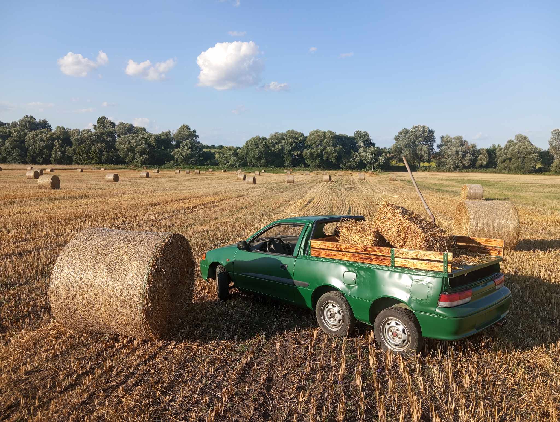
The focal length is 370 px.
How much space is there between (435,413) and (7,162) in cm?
8028

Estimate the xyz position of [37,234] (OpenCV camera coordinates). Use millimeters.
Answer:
(-7190, 709, 11031)

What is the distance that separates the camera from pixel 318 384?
12.7 ft

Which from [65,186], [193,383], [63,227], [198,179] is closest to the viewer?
[193,383]

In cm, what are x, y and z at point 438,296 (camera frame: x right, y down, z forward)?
(170, 92, 400)

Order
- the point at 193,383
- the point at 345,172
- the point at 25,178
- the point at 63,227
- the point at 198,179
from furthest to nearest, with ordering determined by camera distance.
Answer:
1. the point at 345,172
2. the point at 198,179
3. the point at 25,178
4. the point at 63,227
5. the point at 193,383

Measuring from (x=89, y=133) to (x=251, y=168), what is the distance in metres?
31.0

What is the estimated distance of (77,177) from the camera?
40.4m

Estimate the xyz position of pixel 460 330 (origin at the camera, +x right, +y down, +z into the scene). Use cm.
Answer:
(195, 129, 400)

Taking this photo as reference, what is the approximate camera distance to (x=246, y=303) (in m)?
6.27

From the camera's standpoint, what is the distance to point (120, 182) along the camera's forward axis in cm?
3594

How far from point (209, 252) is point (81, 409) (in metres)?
3.75

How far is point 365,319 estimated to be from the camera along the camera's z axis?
465 centimetres

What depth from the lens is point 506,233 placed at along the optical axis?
977cm

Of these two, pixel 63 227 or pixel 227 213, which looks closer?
pixel 63 227

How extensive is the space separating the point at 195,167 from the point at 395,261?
67.0 meters

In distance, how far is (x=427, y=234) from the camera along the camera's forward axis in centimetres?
490

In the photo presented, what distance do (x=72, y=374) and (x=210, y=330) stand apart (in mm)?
1737

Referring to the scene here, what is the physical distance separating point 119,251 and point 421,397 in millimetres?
3923

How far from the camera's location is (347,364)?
429cm

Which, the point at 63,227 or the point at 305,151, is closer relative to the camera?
the point at 63,227

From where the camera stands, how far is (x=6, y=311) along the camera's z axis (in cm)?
555

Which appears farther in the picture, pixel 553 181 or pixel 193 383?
pixel 553 181
